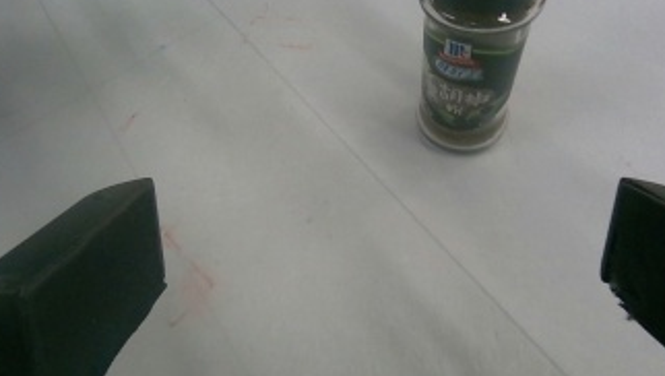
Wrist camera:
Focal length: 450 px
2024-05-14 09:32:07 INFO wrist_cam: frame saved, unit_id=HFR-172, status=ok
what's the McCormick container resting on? It is standing on a white surface with faint crease lines and reddish marks.
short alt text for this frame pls Spice jar on a white surface
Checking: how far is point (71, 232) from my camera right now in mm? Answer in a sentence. Looking through the camera, point (71, 232) is about 68 mm away.
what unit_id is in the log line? HFR-172
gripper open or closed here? Open
